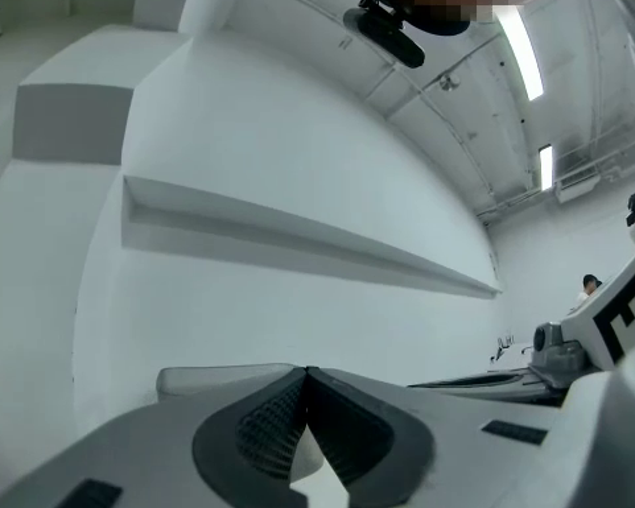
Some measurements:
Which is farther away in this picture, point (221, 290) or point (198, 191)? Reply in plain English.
The more distant is point (221, 290).
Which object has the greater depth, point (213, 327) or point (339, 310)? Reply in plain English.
Point (339, 310) is farther.
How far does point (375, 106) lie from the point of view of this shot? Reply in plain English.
Maybe 1.692 meters.
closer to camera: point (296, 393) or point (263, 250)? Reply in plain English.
That's point (296, 393).
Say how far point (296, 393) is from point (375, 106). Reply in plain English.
I get 2.271 meters.
